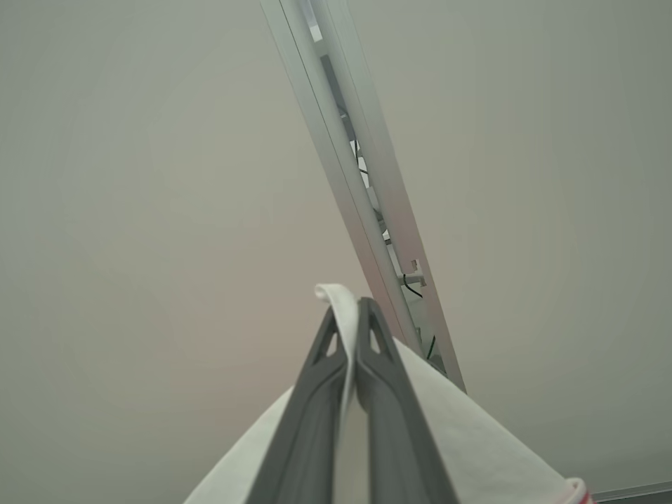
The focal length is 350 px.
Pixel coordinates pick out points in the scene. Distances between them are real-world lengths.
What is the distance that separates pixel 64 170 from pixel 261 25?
30.0cm

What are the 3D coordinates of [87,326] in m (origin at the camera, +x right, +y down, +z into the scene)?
(-0.359, 0.107, 0.502)

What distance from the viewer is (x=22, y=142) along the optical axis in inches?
17.47

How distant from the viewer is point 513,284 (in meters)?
0.37

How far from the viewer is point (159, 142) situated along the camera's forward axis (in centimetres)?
40.9

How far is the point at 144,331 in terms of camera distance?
0.48 m

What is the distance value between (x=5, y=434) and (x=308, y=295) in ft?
2.20

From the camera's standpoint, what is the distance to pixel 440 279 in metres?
0.39

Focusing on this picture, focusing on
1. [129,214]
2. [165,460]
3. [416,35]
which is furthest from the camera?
[165,460]

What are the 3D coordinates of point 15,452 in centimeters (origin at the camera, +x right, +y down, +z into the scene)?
(-60.4, 37.6, 62.2)

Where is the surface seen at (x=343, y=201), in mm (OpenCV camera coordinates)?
(8, -55, 385)

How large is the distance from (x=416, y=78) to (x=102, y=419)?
663 mm

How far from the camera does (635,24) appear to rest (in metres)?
0.29

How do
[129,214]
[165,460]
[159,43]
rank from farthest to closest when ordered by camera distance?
[165,460]
[129,214]
[159,43]

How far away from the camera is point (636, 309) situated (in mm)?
349

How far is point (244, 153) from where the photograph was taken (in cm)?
39.3

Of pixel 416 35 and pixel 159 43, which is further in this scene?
pixel 159 43

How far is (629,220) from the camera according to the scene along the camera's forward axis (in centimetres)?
32.9

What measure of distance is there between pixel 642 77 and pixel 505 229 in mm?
171

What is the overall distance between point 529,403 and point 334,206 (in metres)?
0.34

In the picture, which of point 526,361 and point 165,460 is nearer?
point 526,361

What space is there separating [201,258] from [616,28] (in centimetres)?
47.5

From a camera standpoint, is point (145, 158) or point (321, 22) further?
point (145, 158)
